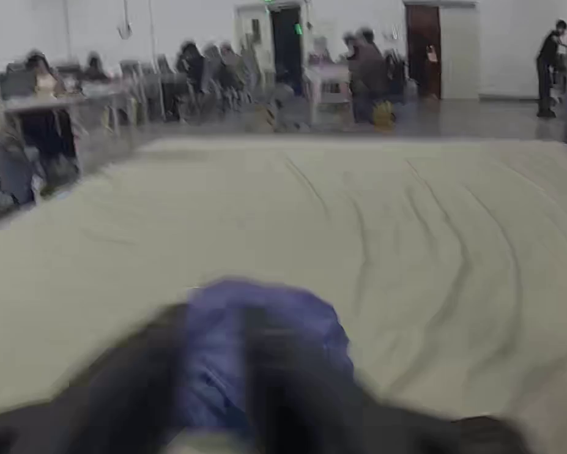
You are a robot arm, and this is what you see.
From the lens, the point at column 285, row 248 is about 0.7 m away.
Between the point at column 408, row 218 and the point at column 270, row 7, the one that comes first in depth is the point at column 408, row 218.
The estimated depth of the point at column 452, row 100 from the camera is 6.6 m.
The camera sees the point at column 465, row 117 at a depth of 4.8 m.
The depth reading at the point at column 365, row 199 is 0.9 m.
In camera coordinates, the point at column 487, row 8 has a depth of 5.7 m.
